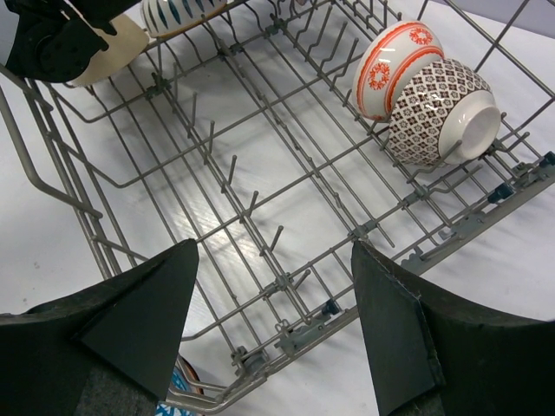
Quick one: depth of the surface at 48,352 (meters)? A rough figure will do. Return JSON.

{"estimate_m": 0.06}

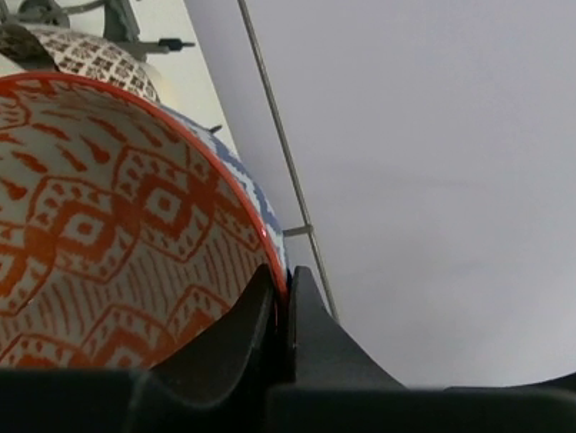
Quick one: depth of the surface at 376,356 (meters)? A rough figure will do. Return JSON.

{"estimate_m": 0.83}

